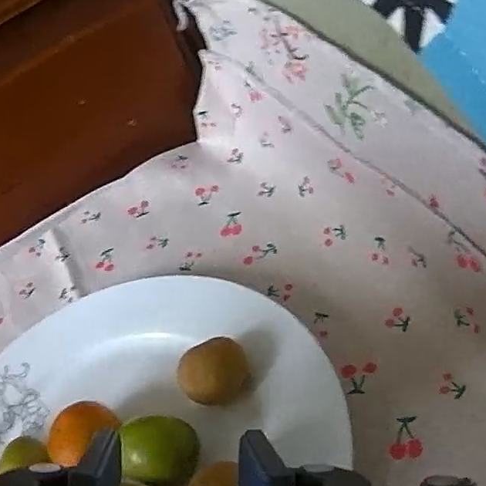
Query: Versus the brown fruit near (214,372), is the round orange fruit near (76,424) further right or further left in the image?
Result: left
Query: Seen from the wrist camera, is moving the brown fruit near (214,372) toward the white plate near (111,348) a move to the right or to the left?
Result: left
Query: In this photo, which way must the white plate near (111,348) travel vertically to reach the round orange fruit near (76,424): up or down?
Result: down
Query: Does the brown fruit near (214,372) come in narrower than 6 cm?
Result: yes
